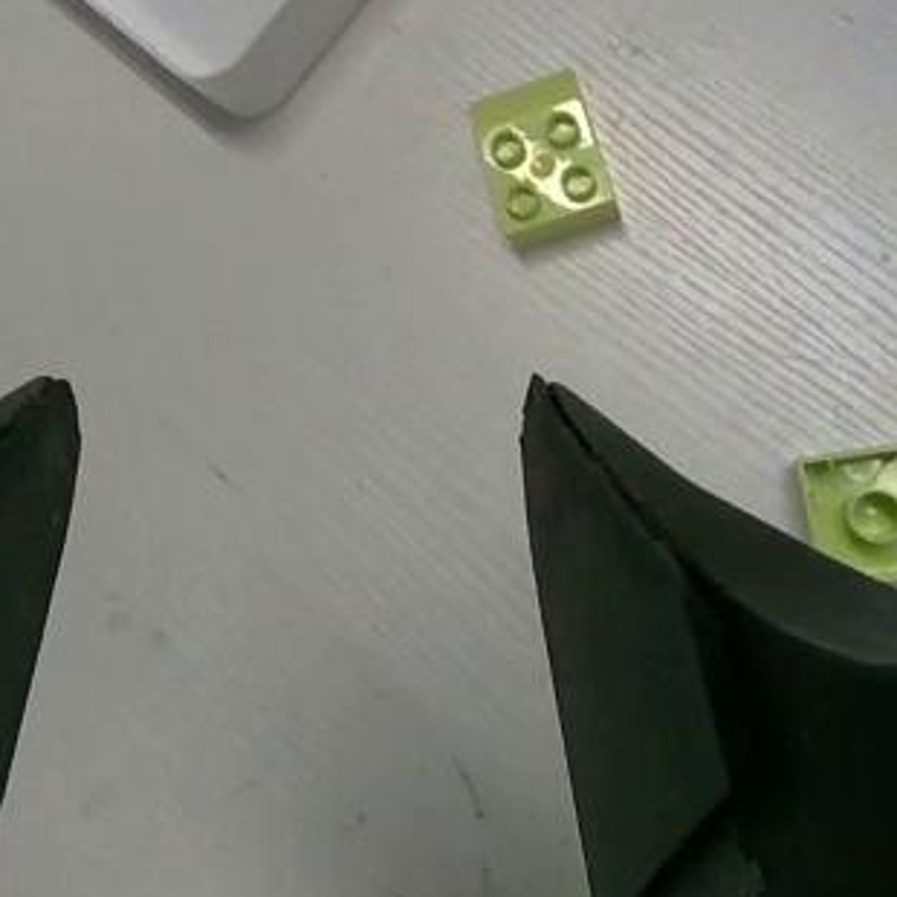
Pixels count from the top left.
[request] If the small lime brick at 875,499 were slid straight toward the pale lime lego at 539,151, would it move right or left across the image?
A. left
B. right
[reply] A
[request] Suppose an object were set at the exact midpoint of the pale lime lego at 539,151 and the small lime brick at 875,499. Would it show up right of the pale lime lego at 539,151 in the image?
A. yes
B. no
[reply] A
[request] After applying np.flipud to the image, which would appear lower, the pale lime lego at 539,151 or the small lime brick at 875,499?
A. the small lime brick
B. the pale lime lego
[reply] B
